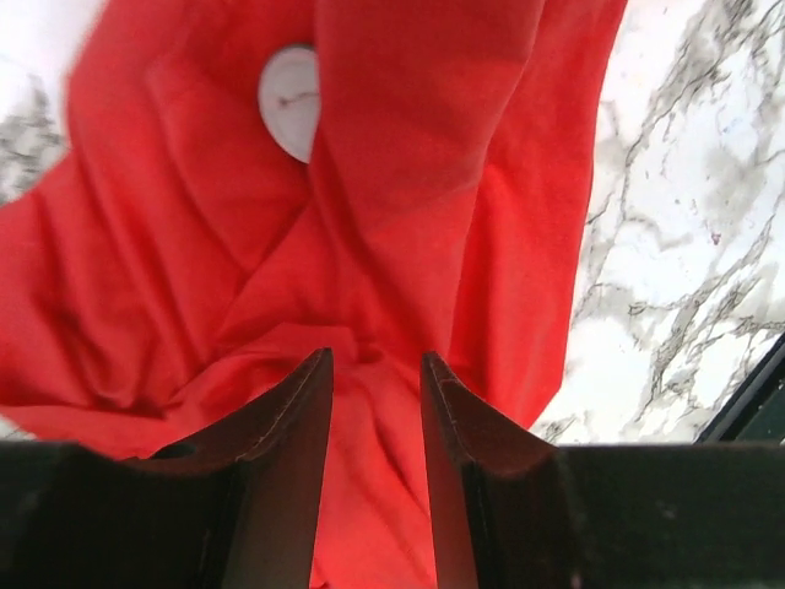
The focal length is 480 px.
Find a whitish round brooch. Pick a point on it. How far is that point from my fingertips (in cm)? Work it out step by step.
Where the fingertips would meet: at (375, 361), depth ~ 14.9 cm
Whitish round brooch: at (291, 101), depth ~ 18.0 cm
Forward = object depth - fingertip depth = 18.0 - 14.9 = 3.1 cm
Right of the fingertips ~ -3.3 cm
Down from the fingertips ~ -9.4 cm
Straight-line distance = sqrt(forward**2 + right**2 + down**2) = sqrt(3.1**2 + (-3.3)**2 + (-9.4)**2) = 10.4 cm
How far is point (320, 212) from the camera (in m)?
0.189
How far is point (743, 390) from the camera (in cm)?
34.6
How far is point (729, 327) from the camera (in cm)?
32.3
